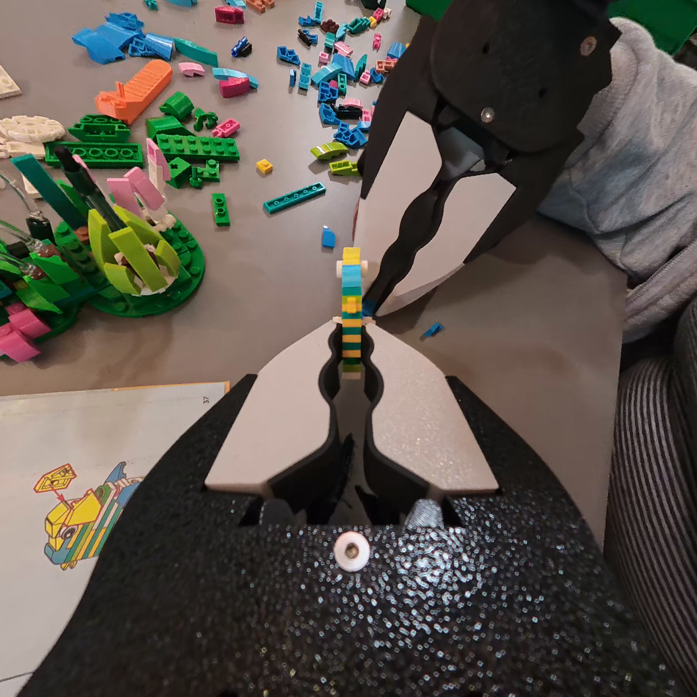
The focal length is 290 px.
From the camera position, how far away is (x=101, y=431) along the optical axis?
13.1 cm

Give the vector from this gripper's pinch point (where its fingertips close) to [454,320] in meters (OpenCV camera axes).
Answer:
(0.072, -0.010, 0.057)

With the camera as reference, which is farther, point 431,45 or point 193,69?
point 193,69

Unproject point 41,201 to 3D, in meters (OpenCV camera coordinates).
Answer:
(-0.171, -0.082, 0.163)

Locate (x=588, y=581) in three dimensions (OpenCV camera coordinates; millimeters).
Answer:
(41, 40, 50)

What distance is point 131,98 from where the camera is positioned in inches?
7.67

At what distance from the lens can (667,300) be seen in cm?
23.9

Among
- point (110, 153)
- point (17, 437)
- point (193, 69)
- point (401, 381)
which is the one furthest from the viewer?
point (193, 69)

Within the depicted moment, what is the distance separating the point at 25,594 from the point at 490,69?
27.4 cm

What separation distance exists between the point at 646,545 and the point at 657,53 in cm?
30.9

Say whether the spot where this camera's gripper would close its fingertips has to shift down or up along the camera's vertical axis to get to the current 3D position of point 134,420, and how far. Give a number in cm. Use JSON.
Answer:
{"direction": "down", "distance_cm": 4.3}

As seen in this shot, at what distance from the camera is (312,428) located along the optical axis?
0.251 feet

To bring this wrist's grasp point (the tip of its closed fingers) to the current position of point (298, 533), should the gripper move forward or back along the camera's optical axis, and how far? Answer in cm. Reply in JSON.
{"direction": "back", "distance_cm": 9.2}

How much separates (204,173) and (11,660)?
9.50 inches

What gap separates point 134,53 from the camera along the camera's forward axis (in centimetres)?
22.0

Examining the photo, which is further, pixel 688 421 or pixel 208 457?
pixel 688 421

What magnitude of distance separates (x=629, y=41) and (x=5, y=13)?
41.5 centimetres

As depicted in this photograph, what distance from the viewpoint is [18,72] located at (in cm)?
19.0

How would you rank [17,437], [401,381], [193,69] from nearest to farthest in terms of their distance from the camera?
[401,381] < [17,437] < [193,69]

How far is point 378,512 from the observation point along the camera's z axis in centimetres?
14.5

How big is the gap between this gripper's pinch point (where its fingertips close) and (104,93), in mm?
221

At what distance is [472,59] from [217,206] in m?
0.152

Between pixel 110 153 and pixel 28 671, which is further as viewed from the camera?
pixel 110 153

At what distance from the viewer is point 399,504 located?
0.237 feet

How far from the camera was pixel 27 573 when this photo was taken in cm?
10.9

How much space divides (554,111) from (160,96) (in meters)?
0.253

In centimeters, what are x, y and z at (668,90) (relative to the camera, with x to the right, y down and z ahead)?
(21.1, -17.0, 19.3)
